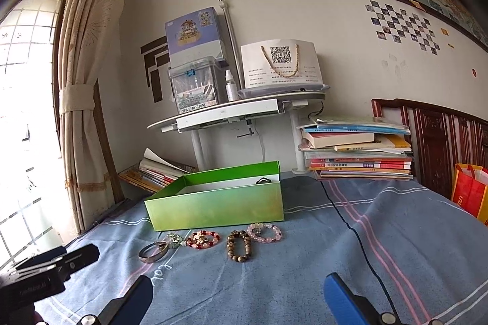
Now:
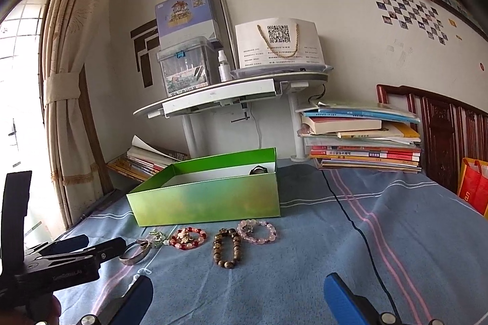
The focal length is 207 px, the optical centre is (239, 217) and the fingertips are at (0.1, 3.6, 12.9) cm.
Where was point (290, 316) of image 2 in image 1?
[296, 295]
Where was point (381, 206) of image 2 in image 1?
[373, 209]
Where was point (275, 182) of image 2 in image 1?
[279, 191]
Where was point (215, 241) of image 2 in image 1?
[228, 241]
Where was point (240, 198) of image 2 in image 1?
[249, 204]
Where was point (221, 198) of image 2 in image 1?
[231, 205]
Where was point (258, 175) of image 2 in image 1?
[265, 184]
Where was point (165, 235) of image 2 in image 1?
[181, 237]
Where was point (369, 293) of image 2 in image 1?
[362, 278]
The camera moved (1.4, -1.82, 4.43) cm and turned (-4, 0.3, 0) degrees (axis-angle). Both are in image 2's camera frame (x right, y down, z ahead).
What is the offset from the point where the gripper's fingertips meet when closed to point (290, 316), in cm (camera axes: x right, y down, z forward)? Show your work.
In image 1: (296, 295)
Lens distortion: too large to triangulate
Estimated depth ≈ 16.4 cm
Right of the camera ≈ 4.5 cm
Down from the camera ≈ 8.8 cm
Offset = (right, down, depth) − fingertips = (4.5, 8.8, 16.4) − (0.1, 3.6, 12.9) = (4.4, 5.2, 3.5) cm
Would closing now pinch that exact spot? no
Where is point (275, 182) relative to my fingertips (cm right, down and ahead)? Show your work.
In image 1: (279, 191)
Lens distortion: small
Without the rotation = (279, 191) rotated by (4, -0.3, 0) degrees = (278, 176)
Disparity in y = 176 − 182 = -6 px, too small to triangulate
Estimated depth ≈ 29.2 cm
Right of the camera = (x − centre x) × depth / focal length = (275 − 239) × 29.2 / 207 = 5.1 cm
Down from the camera = (y − centre y) × depth / focal length = (182 − 217) × 29.2 / 207 = -4.9 cm
Offset = (right, down, depth) − fingertips = (5.1, -4.9, 29.2) − (0.1, 3.6, 12.9) = (5.0, -8.5, 16.3) cm
Would closing now pinch that exact spot? no
